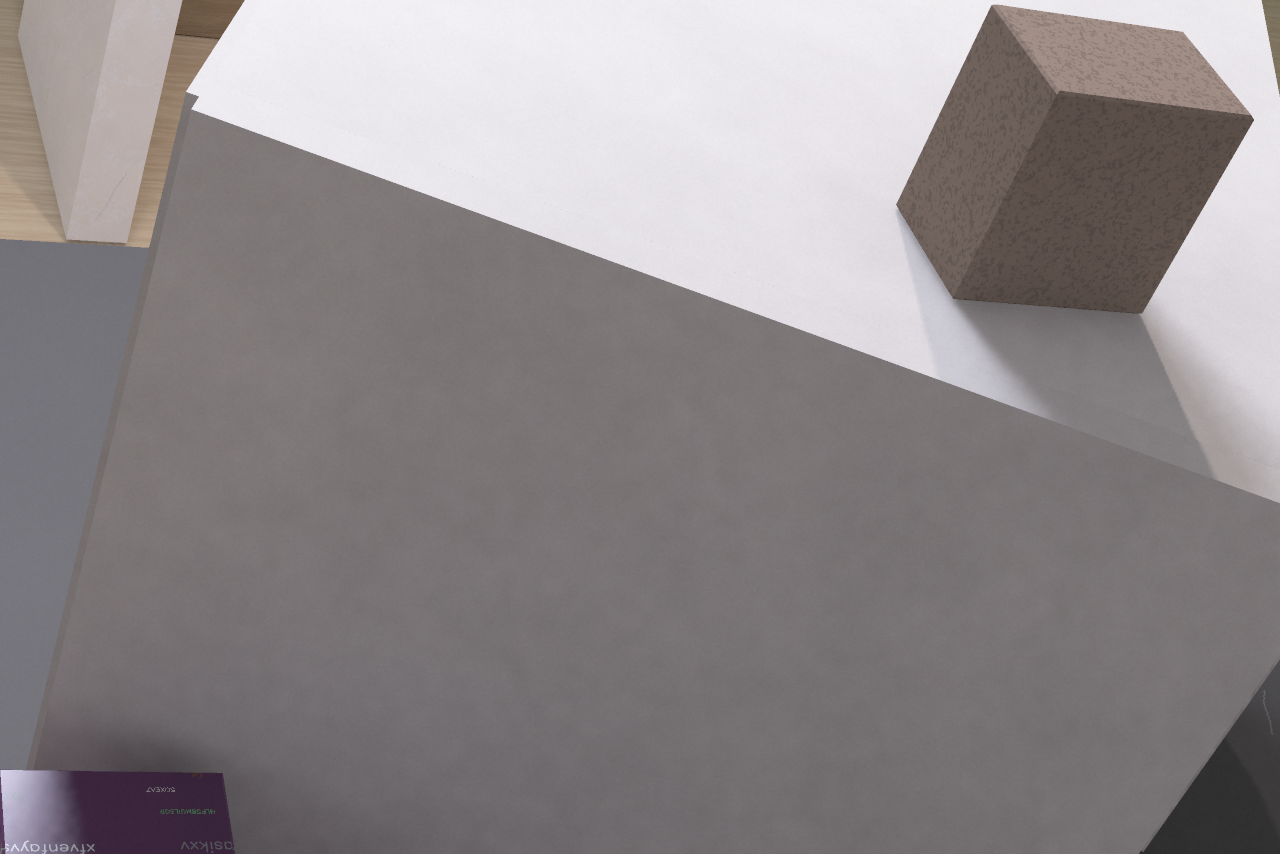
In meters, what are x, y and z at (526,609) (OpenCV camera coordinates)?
(-0.031, 0.050, 0.622)

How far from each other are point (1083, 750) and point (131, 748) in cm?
27.9

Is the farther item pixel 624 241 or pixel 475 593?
pixel 475 593

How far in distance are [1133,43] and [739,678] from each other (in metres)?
0.200

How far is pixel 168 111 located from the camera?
2538mm

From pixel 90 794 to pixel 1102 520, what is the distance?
29.2 centimetres

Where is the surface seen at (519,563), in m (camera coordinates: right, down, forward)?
(-0.033, 0.037, 0.613)

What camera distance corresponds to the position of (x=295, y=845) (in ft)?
2.268

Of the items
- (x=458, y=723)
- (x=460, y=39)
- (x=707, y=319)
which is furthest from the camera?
(x=458, y=723)

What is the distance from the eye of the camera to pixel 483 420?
58.6 cm

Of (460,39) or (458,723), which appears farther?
(458,723)

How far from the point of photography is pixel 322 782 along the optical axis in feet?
2.209

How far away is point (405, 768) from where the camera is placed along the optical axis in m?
0.665

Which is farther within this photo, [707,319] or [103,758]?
[103,758]

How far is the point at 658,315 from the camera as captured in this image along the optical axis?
22.02 inches

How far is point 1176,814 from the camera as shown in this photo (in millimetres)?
946

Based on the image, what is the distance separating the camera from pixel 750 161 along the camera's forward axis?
611mm

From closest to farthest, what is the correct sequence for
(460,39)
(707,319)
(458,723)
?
(707,319)
(460,39)
(458,723)

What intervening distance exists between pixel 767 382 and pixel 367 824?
0.208 meters

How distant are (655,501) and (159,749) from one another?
185mm

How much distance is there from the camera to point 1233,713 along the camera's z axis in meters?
0.609

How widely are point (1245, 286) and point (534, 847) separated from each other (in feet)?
0.870

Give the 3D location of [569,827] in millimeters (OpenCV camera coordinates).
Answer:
(-21, 118, 670)
